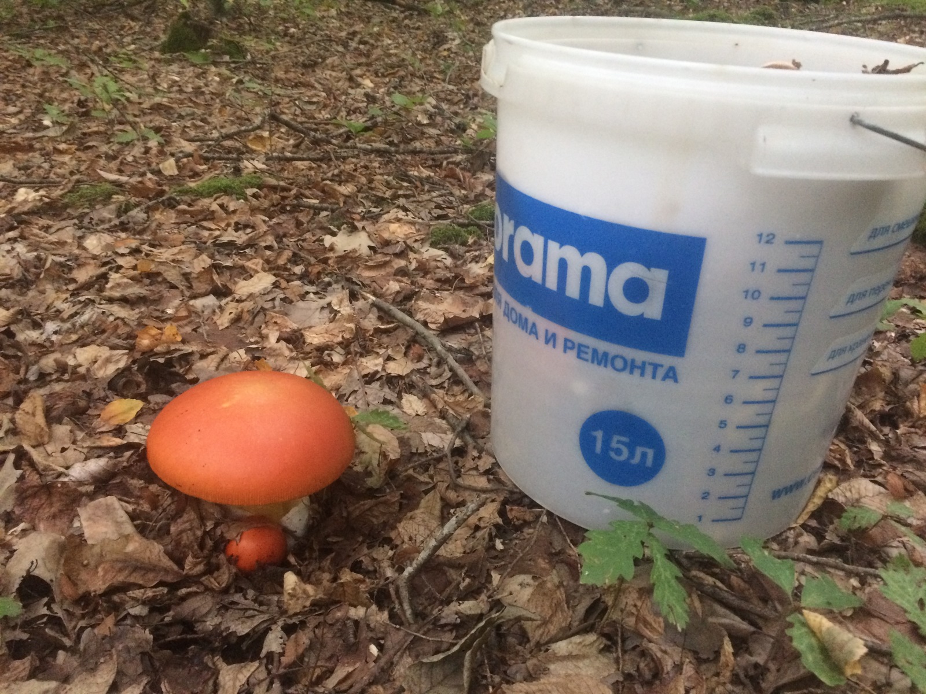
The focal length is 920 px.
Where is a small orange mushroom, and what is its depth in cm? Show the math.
Position in the image: (257, 545)
Endpoints: (229, 560), (282, 531)
Span in pixels = √((282 - 229)² + (560 - 531)²) = 60 px
Real span ≈ 4.3 cm
Distance = focal length × real span / span in pixels = 920 × 4.3 / 60 = 65.9 cm
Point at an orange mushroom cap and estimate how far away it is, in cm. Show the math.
Position in the image: (251, 439)
Endpoints: (147, 445), (353, 432)
Span in pixels = √((353 - 147)² + (445 - 432)²) = 206 px
Real span ≈ 13.7 cm
Distance = focal length × real span / span in pixels = 920 × 13.7 / 206 = 61.2 cm
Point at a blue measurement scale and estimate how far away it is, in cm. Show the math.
Position in the image: (759, 369)
Endpoints: (720, 522), (790, 242)
Span in pixels = √((790 - 720)² + (522 - 242)²) = 289 px
Real span ≈ 18.2 cm
Distance = focal length × real span / span in pixels = 920 × 18.2 / 289 = 57.9 cm
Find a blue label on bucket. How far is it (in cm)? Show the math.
Position in the image: (597, 273)
Endpoints: (495, 231), (692, 310)
Span in pixels = √((692 - 495)² + (310 - 231)²) = 212 px
Real span ≈ 13.4 cm
Distance = focal length × real span / span in pixels = 920 × 13.4 / 212 = 58.2 cm
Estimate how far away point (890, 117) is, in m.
0.519
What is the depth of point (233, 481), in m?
0.595
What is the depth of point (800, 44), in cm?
70.1
